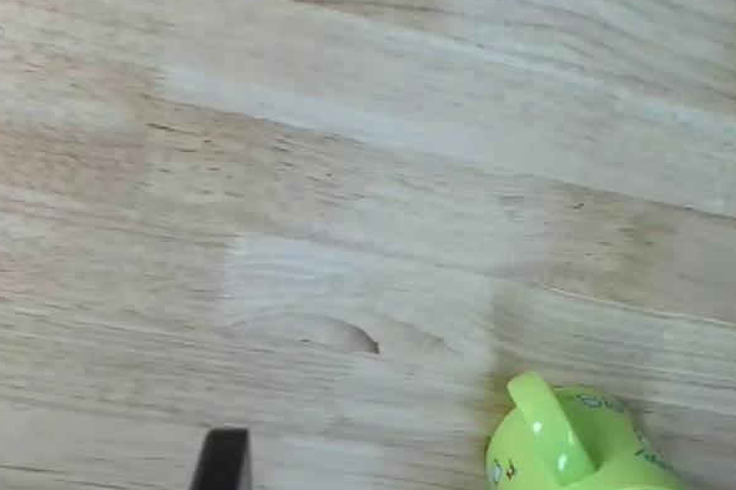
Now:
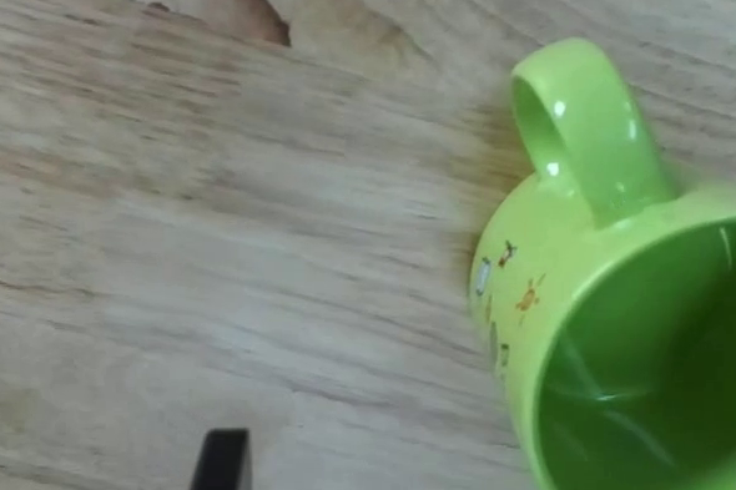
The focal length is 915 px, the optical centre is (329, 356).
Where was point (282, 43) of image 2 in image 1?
[374, 352]
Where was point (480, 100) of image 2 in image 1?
[487, 370]
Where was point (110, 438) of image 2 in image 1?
out of view
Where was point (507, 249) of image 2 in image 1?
[510, 467]
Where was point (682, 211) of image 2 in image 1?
[599, 484]
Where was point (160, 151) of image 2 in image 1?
[305, 411]
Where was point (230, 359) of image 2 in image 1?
out of view
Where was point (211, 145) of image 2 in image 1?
[334, 405]
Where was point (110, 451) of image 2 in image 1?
out of view
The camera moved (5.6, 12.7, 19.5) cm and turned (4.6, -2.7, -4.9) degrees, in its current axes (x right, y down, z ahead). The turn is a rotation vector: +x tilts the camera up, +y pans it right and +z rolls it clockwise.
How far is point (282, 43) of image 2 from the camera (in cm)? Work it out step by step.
In image 1: (374, 352)
Lens distortion: small
With the camera's turn undone = (374, 352) rotated by (-4.6, 2.7, 4.9) degrees = (415, 431)
Disparity in y = 431 - 43 = 388 px
Pixels from centre = 431 - 356 = 75 px
Depth = (focal length * move down - pixels from centre * move ahead) / disparity = (915 * 12.7 - 75 * 19.5) / 388 = (11620.5 - 1462.5) / 388 = 10158 / 388 = 26.2 cm
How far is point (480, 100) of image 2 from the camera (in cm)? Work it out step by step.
In image 1: (487, 370)
Lens distortion: small
With the camera's turn undone = (487, 370) rotated by (-4.6, 2.7, 4.9) degrees = (528, 460)
Disparity in y = 460 - 100 = 360 px
Pixels from centre = 460 - 356 = 104 px
Depth = (focal length * move down - pixels from centre * move ahead) / disparity = (915 * 12.7 - 104 * 19.5) / 360 = (11620.5 - 2028) / 360 = 9592.5 / 360 = 26.6 cm
